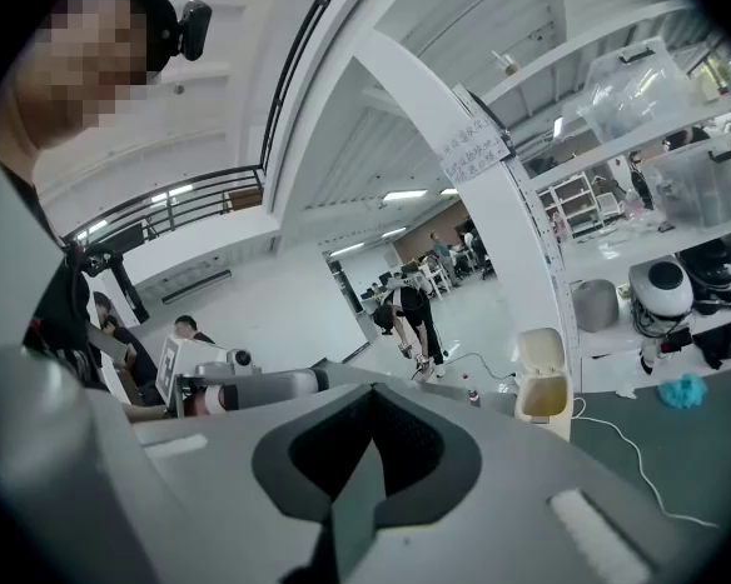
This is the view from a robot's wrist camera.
* **dist pixel x=204, y=234 to pixel x=230, y=181 (m):** 1.27
* **dist pixel x=368, y=297 to pixel x=333, y=135 (m):** 4.06
* **dist pixel x=264, y=199 to pixel x=456, y=328 (m):** 3.85
* **distant one of pixel x=456, y=328, pixel x=333, y=135:** pixel x=456, y=328
* **camera-to-pixel x=204, y=234 distance (m):** 2.21
* **pixel x=230, y=181 behind pixel x=535, y=334 (depth) (m):** 2.17
* **pixel x=264, y=199 z-depth (m):** 2.55
* **pixel x=368, y=297 camera range (m):** 5.21
